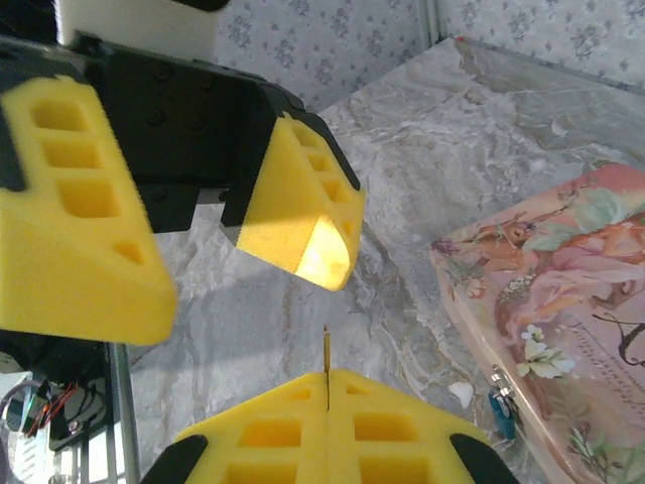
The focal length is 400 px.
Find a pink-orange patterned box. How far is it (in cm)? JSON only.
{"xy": [542, 279], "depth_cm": 27.9}
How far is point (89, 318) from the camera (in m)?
0.079
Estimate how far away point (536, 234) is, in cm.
30.2
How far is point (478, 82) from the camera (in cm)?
61.1
